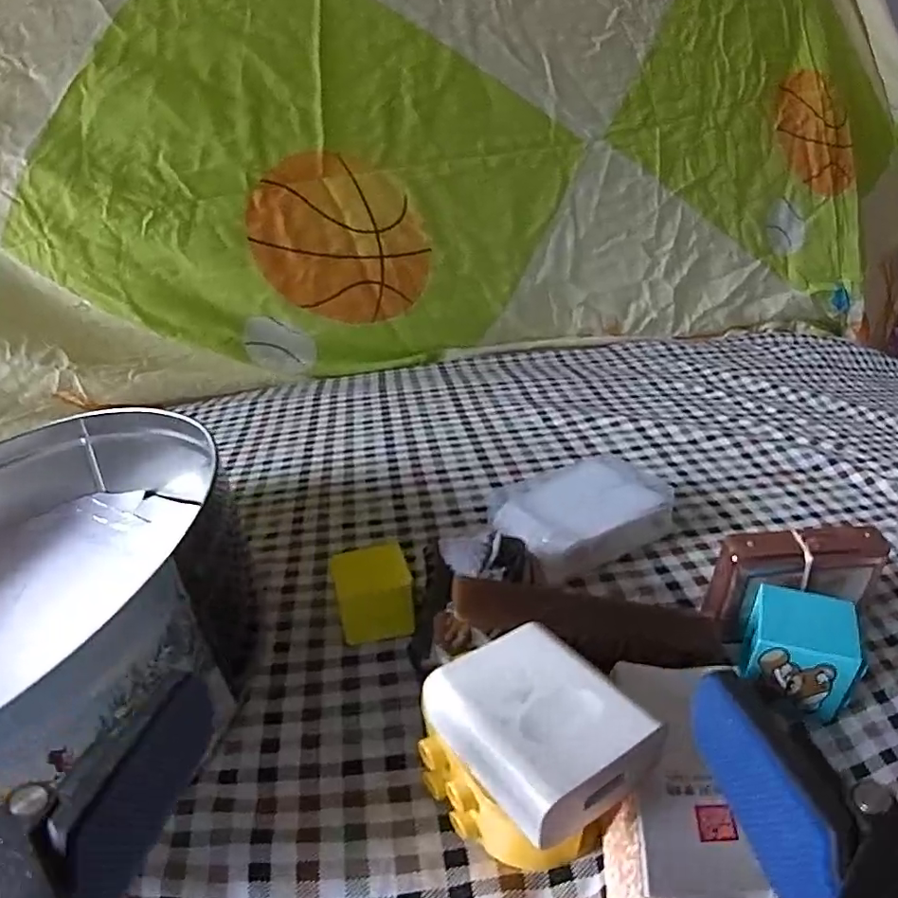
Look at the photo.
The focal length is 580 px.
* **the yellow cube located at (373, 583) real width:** 2.8 centimeters
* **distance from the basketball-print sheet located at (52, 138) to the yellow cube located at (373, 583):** 46.4 centimeters
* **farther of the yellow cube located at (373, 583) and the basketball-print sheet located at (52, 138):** the basketball-print sheet
